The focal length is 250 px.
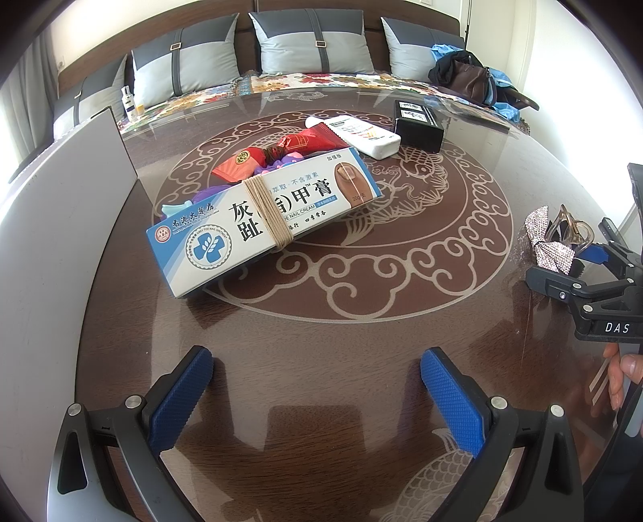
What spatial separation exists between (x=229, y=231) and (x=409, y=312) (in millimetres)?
105

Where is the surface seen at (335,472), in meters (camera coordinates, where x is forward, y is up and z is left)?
(0.084, -0.085, -0.009)

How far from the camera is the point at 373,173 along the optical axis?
0.204 m

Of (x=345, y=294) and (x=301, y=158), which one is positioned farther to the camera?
(x=301, y=158)

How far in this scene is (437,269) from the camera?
5.66 inches

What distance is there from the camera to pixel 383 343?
11.8 centimetres

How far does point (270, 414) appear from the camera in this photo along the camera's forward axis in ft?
0.324

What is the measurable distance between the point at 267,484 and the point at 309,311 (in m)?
0.090

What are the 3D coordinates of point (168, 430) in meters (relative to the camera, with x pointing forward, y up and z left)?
(0.063, -0.053, 0.051)

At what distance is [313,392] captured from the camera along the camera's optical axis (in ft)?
0.345

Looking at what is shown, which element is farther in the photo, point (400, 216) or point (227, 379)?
point (400, 216)

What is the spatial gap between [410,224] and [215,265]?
0.436 feet

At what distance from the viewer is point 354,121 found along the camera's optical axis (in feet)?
0.794

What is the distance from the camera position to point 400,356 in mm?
114

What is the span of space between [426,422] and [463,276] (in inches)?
3.74

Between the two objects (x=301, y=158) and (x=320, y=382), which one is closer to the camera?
(x=320, y=382)

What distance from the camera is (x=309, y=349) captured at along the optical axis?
0.383 ft
